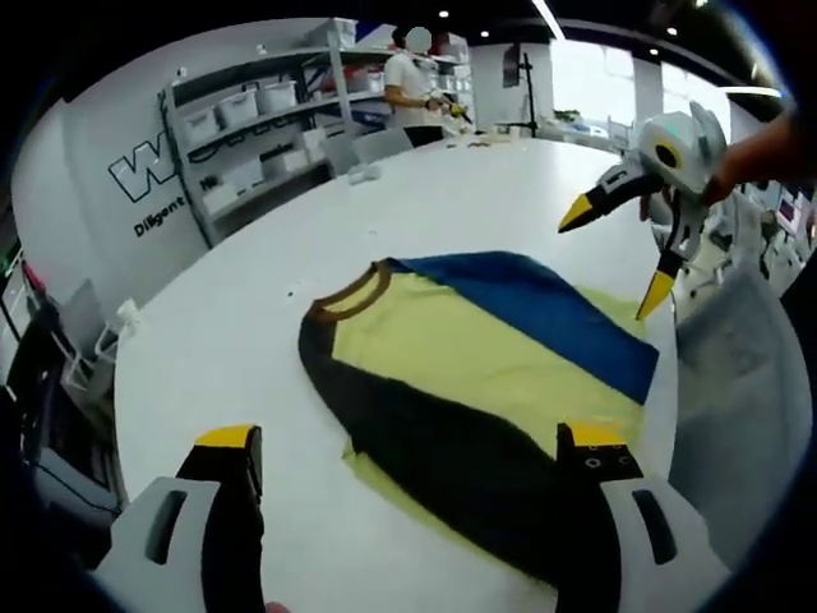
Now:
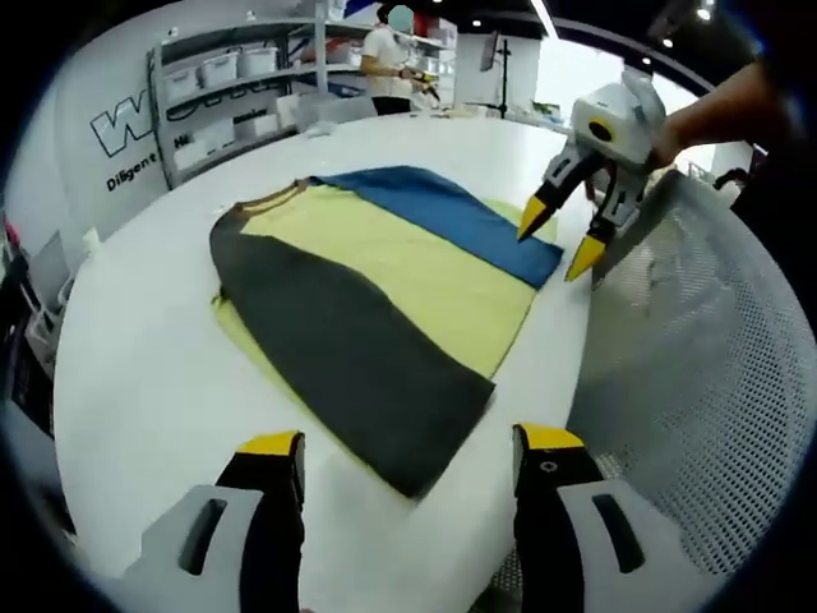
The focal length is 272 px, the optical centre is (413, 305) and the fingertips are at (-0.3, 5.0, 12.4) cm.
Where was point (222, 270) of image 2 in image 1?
[344, 417]
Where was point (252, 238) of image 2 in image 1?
[372, 379]
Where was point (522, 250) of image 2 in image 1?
[629, 361]
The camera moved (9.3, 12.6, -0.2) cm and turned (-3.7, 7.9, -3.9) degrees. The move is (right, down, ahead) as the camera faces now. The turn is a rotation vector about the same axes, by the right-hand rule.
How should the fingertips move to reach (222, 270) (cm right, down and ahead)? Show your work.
In image 1: (344, 417)
Lens distortion: too large to triangulate
Depth by eye ~ 23.2 cm
Right of the camera ~ -20.1 cm
Down from the camera ~ -3.7 cm
Offset = (right, down, depth) - fingertips = (-20.1, -3.7, 23.2) - (-0.3, 5.0, 12.4) = (-19.8, -8.7, 10.8) cm
Would closing now pinch that exact spot? no
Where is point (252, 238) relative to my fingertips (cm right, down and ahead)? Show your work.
In image 1: (372, 379)
Lens distortion: too large to triangulate
Depth by eye ~ 26.4 cm
Right of the camera ~ -18.5 cm
Down from the camera ~ -7.7 cm
Offset = (right, down, depth) - fingertips = (-18.5, -7.7, 26.4) - (-0.3, 5.0, 12.4) = (-18.2, -12.7, 14.0) cm
Would closing now pinch that exact spot? no
